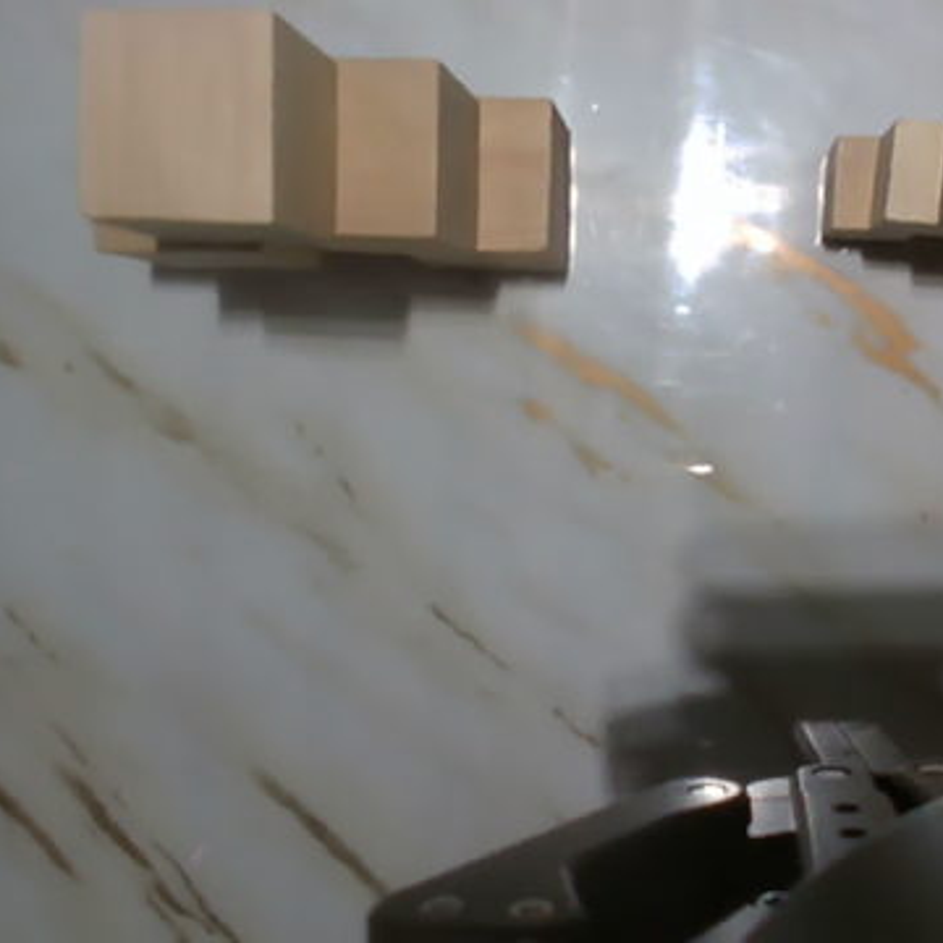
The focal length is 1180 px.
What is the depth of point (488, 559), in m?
0.438
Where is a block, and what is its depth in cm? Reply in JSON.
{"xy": [205, 79], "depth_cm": 28.4}
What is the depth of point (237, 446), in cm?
44.0
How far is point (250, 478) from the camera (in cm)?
44.1
